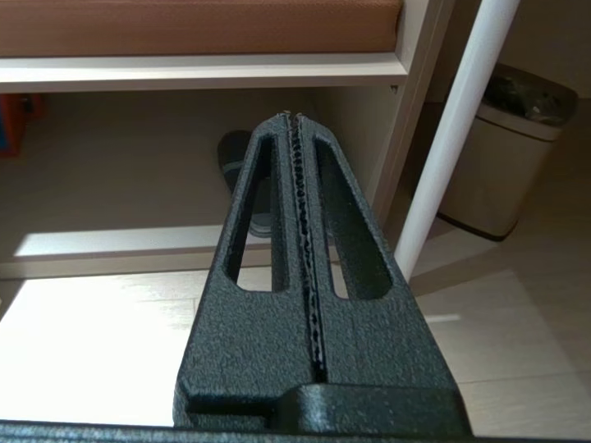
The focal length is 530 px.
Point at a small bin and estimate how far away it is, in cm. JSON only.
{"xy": [527, 108], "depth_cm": 91.1}
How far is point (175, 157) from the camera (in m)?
1.115
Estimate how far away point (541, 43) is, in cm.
135.2
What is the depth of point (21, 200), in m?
1.015
